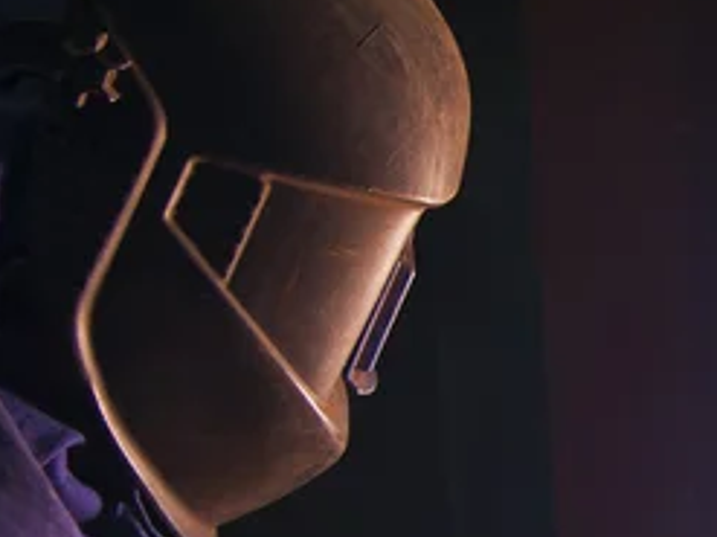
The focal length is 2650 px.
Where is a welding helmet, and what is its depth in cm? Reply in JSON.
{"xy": [239, 198], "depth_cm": 115.7}
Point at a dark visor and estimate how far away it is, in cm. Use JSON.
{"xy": [381, 326], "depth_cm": 132.0}
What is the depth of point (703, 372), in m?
1.75
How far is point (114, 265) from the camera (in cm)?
114.9
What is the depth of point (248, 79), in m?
1.14
